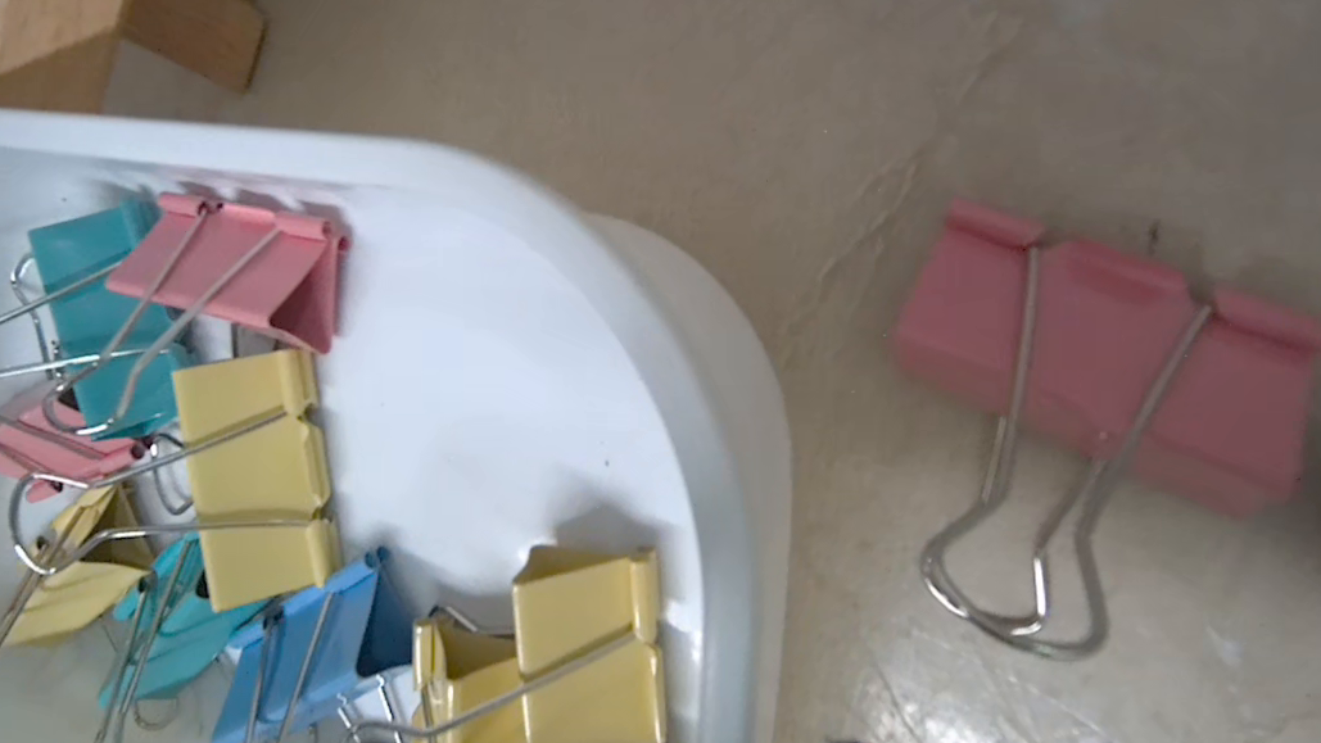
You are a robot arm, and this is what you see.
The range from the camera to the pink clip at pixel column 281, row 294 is 18 cm.
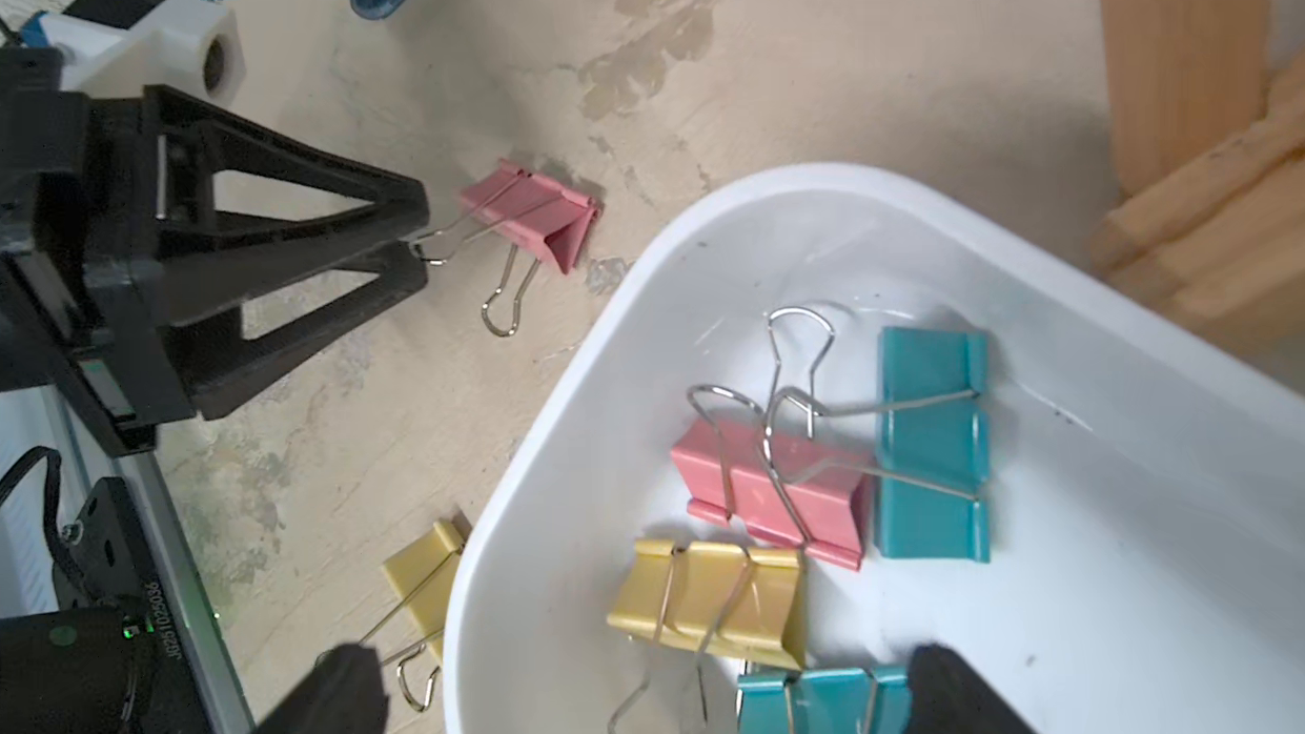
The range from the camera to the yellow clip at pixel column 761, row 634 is 18 cm.
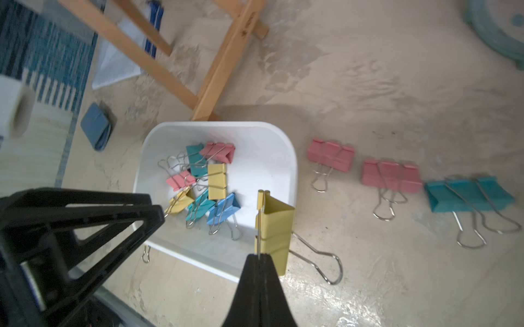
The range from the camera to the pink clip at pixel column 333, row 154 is 22 cm.
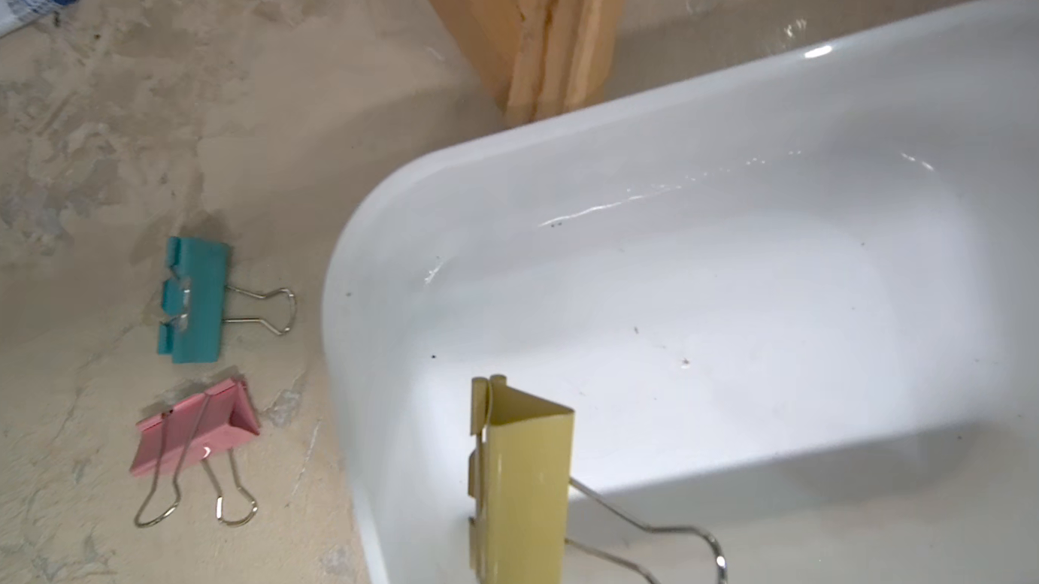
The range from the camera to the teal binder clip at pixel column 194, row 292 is 21 cm.
